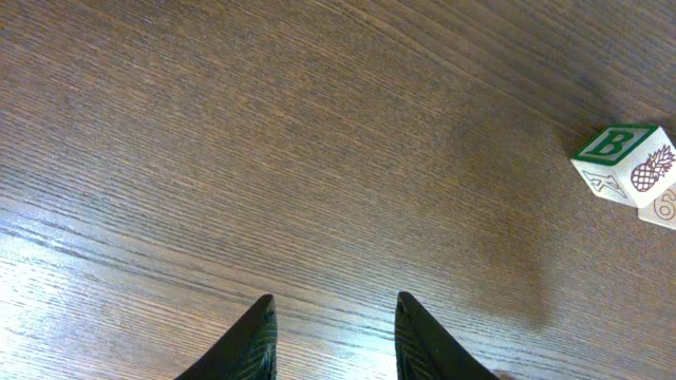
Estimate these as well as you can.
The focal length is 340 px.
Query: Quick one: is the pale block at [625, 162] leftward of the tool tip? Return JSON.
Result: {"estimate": false}
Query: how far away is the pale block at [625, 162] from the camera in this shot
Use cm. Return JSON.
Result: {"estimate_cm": 16.8}
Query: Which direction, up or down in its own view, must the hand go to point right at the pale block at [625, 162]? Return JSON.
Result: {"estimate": "up"}
